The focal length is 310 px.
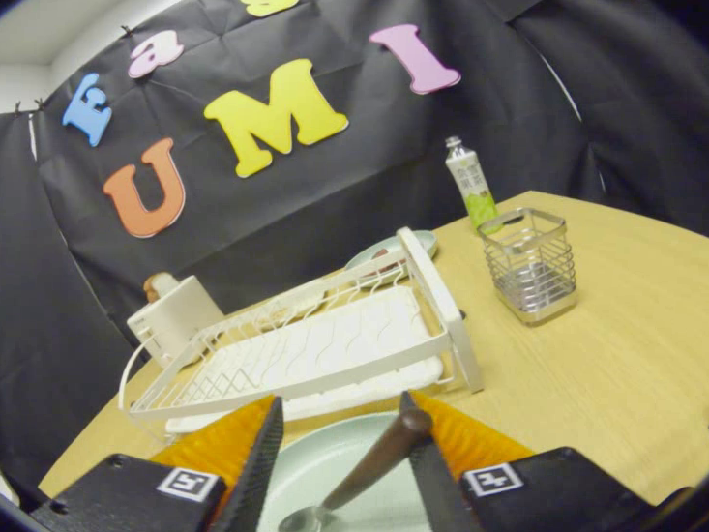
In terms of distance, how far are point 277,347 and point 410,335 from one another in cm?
21.8

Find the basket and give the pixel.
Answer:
(531, 265)

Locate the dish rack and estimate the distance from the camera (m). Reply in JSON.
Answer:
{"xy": [311, 344], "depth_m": 0.431}

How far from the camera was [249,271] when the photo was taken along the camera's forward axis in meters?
0.883

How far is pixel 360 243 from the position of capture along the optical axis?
2.842 feet

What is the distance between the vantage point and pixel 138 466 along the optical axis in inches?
2.10

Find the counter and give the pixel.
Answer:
(631, 354)

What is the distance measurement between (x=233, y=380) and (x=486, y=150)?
0.887 m

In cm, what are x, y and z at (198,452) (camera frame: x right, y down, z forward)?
(-5.3, 7.3, 7.8)

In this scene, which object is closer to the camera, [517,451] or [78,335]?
[517,451]

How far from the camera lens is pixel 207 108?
0.739 meters

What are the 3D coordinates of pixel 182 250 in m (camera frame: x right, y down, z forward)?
(-0.526, -0.060, 0.854)

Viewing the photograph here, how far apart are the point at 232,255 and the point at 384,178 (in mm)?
502

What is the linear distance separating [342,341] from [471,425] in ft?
1.029

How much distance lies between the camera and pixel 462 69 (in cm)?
70.8

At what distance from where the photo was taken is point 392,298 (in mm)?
465

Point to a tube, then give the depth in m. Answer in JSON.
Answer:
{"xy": [471, 180], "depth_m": 0.515}

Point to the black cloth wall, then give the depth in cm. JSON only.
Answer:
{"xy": [311, 199], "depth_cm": 83.4}

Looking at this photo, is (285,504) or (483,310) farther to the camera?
(483,310)

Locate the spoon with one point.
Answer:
(355,480)

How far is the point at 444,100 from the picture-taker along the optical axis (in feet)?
2.444

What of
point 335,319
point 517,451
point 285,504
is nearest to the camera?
point 517,451

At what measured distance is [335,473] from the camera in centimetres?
19.9
